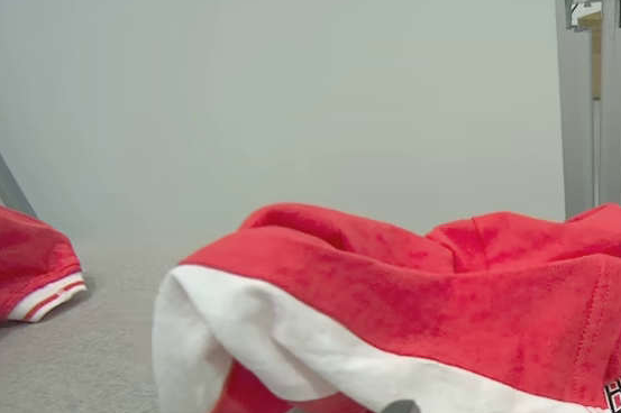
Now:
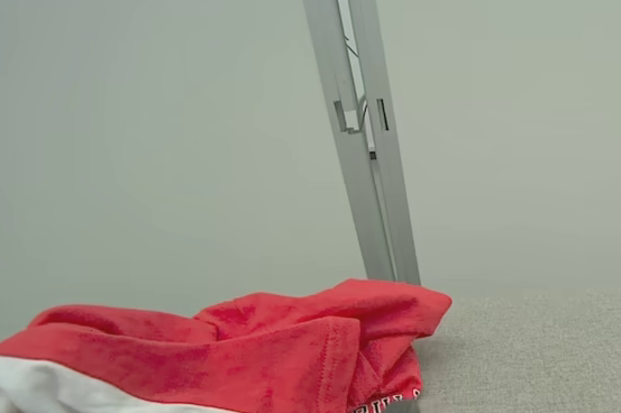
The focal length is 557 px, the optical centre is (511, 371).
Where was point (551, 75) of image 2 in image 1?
out of view
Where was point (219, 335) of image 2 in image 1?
[457, 263]
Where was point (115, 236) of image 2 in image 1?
[312, 137]
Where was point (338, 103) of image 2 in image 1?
out of view
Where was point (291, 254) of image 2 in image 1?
[485, 171]
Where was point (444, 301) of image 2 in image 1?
out of view
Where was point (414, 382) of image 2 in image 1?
out of view
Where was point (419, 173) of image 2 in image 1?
out of view
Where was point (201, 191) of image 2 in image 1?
[402, 93]
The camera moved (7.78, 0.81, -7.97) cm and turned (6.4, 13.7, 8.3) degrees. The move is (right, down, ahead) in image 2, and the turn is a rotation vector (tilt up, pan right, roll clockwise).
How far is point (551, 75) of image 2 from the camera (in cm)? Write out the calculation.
Match in image 1: out of view, so can't triangulate
Estimated depth ≈ 66.4 cm
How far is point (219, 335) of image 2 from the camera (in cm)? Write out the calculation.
Match in image 1: (457, 263)
Lens distortion: small
Corrected for the turn = (457, 263) rotated by (-6.4, -13.7, -8.3) degrees = (307, 341)
Parallax in x = 307 - 219 = 88 px
Pixels from centre = 307 - 511 = -204 px
Depth = (focal length × move right - pixels from centre × move ahead) / parallax = (557 × 7.78 - (-204) × (-7.97)) / 88 = (4333.46 - 1625.88) / 88 = 2707.58 / 88 = 30.8 cm
